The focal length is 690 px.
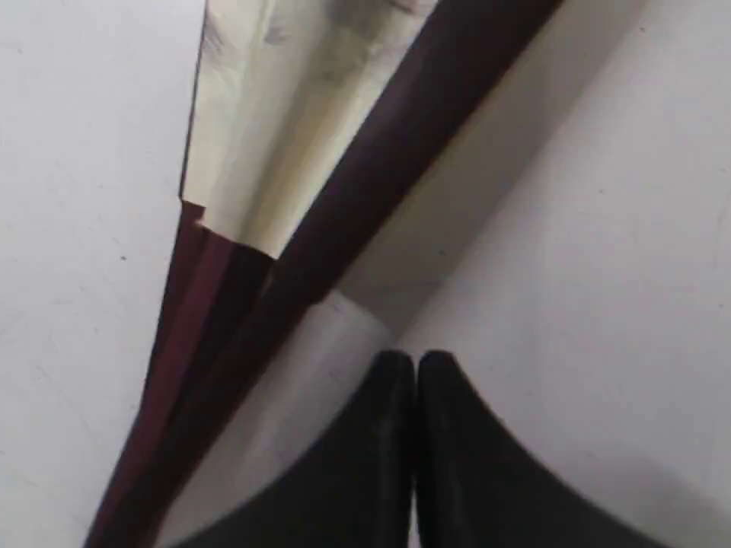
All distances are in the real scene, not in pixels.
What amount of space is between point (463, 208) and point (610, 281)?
3.7 centimetres

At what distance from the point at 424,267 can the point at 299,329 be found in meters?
0.039

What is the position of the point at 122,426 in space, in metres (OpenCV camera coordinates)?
(-0.070, 0.044, 0.210)

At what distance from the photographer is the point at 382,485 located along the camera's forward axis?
74mm

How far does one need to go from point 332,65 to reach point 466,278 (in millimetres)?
58

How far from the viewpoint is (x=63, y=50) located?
0.201 meters

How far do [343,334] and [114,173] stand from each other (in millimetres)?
81

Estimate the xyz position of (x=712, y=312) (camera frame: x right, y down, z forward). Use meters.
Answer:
(0.073, 0.008, 0.143)

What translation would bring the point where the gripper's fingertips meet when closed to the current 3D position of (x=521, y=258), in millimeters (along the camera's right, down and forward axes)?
(28, -26, 35)

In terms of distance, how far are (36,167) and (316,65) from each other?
10.8 cm

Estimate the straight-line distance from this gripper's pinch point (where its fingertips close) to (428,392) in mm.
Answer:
24

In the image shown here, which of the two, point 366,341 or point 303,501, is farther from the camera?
point 366,341

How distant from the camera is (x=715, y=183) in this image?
139mm

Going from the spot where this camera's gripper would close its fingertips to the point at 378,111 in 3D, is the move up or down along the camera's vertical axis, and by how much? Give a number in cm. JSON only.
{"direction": "up", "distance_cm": 5.7}

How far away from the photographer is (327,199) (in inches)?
6.09

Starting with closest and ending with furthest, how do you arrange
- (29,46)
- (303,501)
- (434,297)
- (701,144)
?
(303,501)
(701,144)
(434,297)
(29,46)

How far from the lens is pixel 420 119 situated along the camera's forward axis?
145 mm

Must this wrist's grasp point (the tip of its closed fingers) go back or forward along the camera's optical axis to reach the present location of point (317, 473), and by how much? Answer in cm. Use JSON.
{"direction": "back", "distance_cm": 4.5}

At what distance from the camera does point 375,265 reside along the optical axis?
171 millimetres

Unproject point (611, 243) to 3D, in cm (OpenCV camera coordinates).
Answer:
(5.4, -0.7, 14.9)

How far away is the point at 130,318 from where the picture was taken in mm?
204

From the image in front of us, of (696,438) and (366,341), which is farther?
(366,341)

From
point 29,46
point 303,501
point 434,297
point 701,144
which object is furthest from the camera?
point 29,46

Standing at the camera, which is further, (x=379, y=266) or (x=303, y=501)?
(x=379, y=266)

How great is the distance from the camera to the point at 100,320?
0.683 ft

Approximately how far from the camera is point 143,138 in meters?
0.194
